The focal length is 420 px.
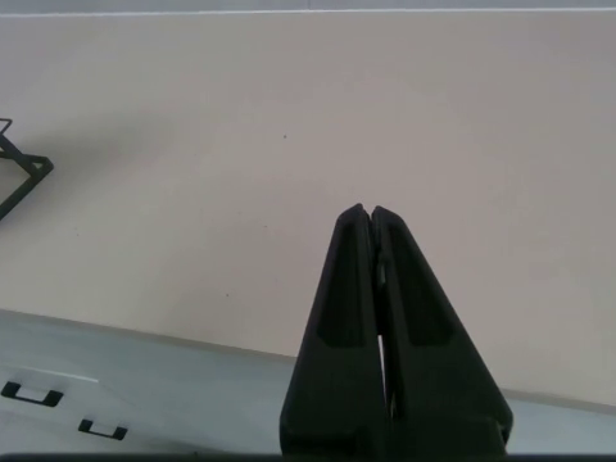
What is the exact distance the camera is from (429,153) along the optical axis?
42.3 cm

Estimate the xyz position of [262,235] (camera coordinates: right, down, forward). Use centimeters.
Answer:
(-4.1, 0.4, 39.1)

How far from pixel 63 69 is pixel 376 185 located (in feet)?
1.65

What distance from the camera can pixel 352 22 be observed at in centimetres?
59.5

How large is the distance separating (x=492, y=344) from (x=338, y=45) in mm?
439

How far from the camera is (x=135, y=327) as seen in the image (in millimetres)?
358

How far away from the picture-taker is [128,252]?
407 millimetres

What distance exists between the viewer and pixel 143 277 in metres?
0.39

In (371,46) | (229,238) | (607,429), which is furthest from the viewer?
(371,46)

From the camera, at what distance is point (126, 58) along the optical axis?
2.034 feet

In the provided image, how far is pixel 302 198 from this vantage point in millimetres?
412

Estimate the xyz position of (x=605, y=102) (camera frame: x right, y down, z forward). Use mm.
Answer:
(322, -140, 428)

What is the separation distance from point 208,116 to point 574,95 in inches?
16.50

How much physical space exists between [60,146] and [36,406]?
1.652 ft

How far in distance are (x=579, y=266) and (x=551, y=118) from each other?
18.7 cm

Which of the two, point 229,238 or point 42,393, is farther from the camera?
point 42,393

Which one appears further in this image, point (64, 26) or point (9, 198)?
point (64, 26)

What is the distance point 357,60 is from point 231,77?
0.16 meters

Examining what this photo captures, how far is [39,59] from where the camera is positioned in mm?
653

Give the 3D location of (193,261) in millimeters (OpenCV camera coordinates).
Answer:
(-102, 27, 388)

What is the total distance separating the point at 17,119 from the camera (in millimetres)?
571

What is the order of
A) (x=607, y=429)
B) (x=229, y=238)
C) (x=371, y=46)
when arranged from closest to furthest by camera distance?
(x=607, y=429) < (x=229, y=238) < (x=371, y=46)

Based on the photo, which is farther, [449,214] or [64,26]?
[64,26]
